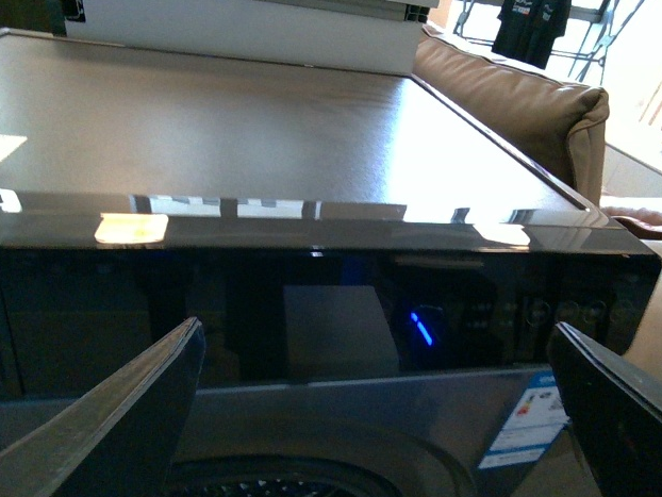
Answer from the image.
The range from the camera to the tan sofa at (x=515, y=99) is 66.9 centimetres.
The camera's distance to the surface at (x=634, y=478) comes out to 7.4 centimetres.
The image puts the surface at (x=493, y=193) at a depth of 32.7 centimetres.
